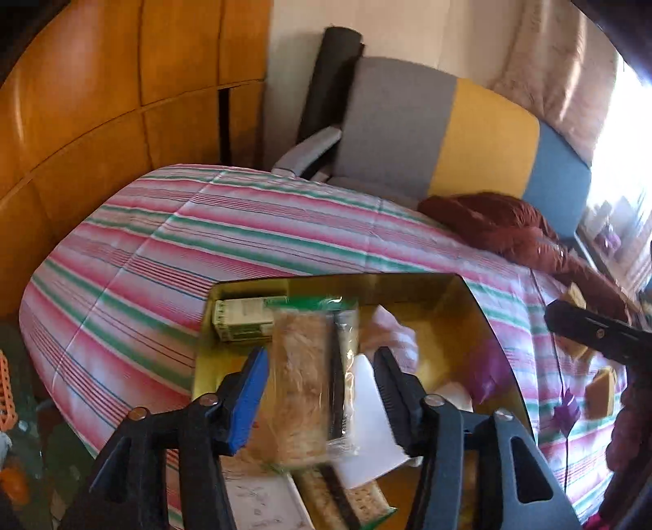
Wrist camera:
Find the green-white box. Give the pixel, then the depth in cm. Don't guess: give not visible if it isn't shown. (245, 320), 22.2 centimeters
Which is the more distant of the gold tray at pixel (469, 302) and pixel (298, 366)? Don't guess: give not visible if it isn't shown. The farther one is the gold tray at pixel (469, 302).
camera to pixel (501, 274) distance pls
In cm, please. About 34.9 centimeters from the camera.
